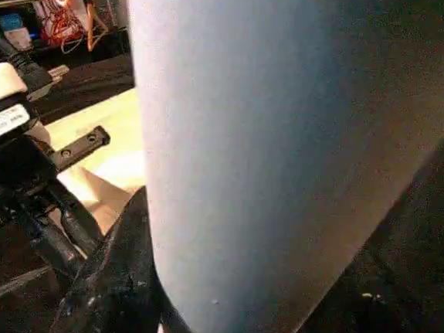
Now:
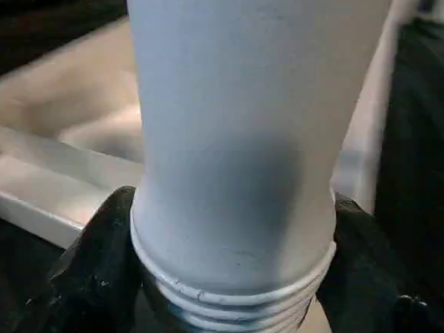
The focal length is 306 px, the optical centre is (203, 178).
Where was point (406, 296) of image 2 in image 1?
on the gripper
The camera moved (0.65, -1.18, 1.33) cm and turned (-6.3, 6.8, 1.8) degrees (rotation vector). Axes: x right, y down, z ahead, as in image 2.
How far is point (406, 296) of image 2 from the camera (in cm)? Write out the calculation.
Match in image 1: it moves with the camera, so can't triangulate
Estimated depth: about 5.9 cm
